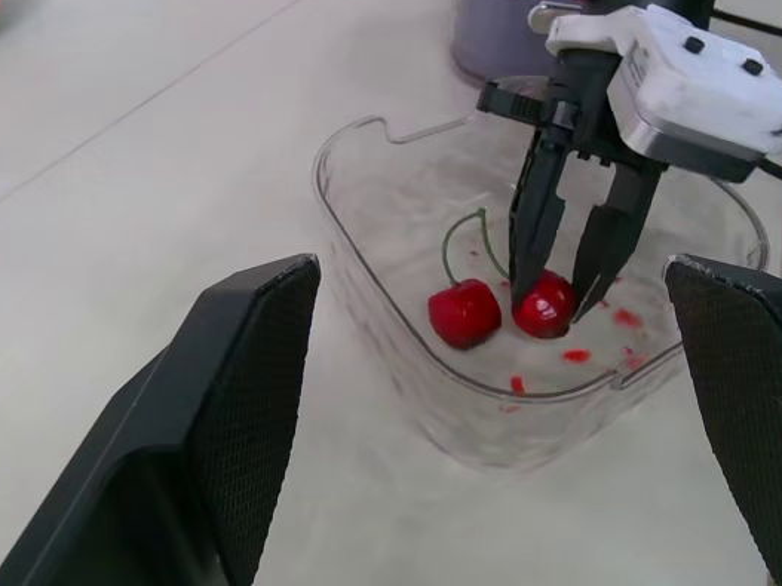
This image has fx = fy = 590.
How far does the camera sit from the green stem at pixel x=478, y=214? Round it. 31 cm
What distance separates the glossy red cherry at pixel x=465, y=310 from the camera? Round it. 25 cm
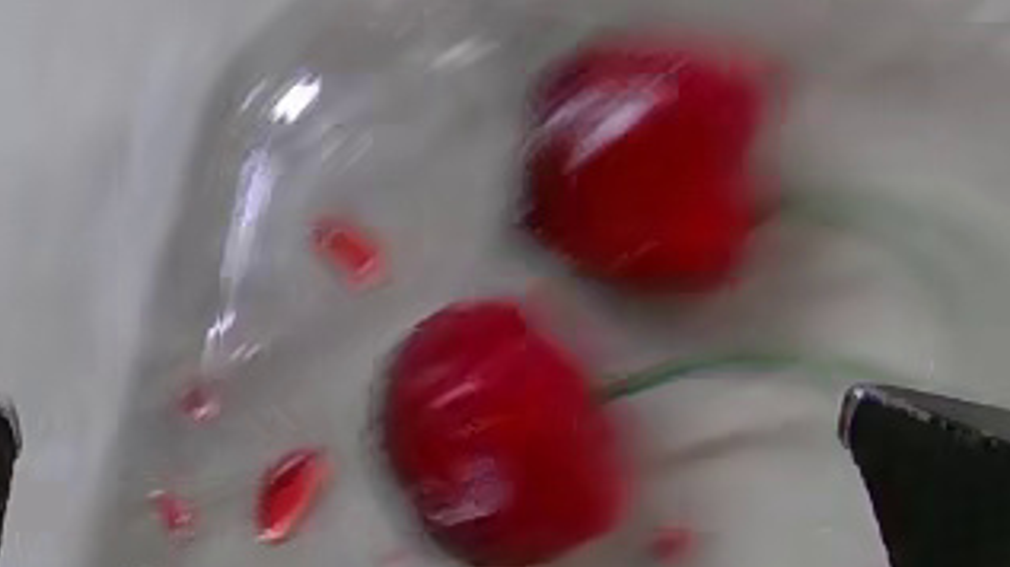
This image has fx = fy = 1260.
How far does the camera sit from the glossy red cherry at pixel x=495, y=431? Round it. 14 cm
What distance separates the green stem at pixel x=743, y=361 from the camera? Round it. 14 cm
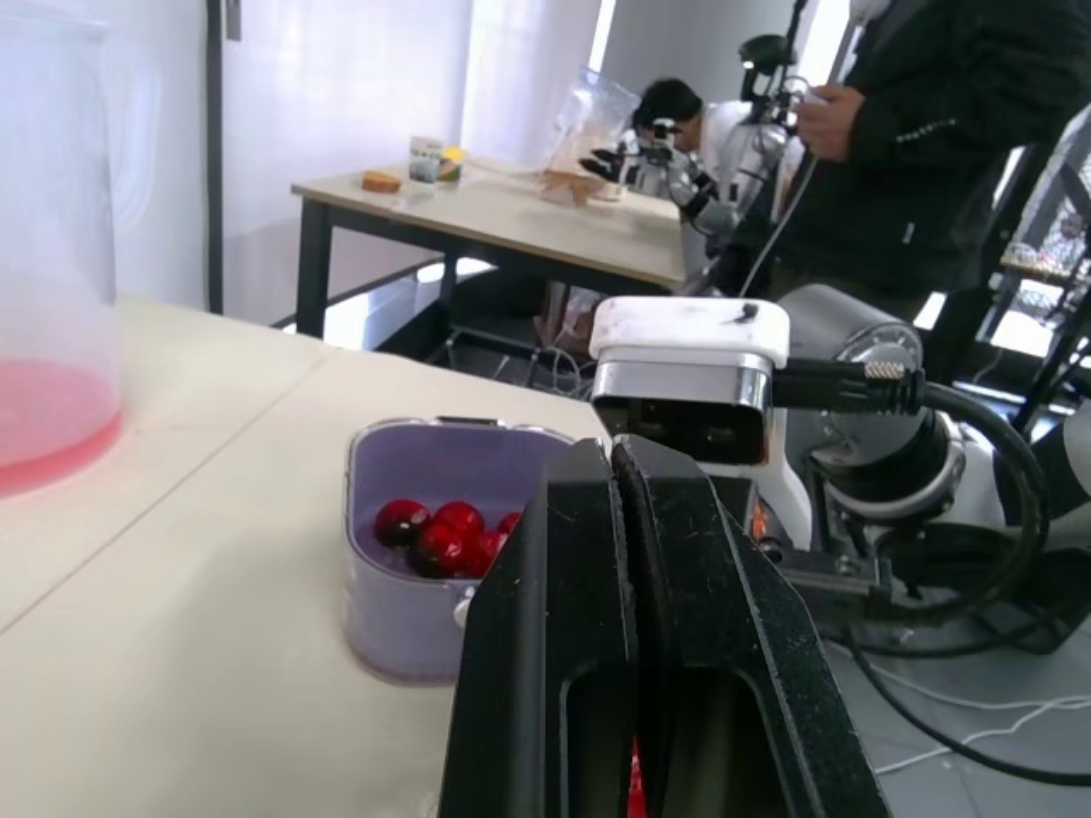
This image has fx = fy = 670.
How far does the camera sit from the glossy red cherry at pixel x=403, y=518? Round it. 38 cm
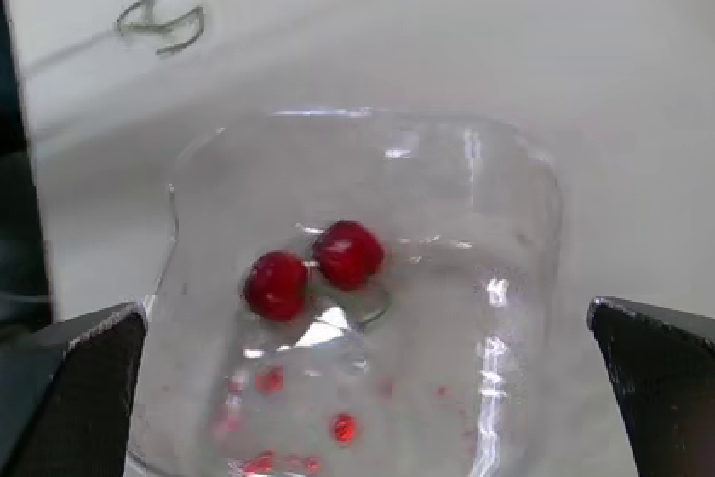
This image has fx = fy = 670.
How far does the camera sit from the glossy red cherry at pixel x=273, y=292? Round it. 29 cm
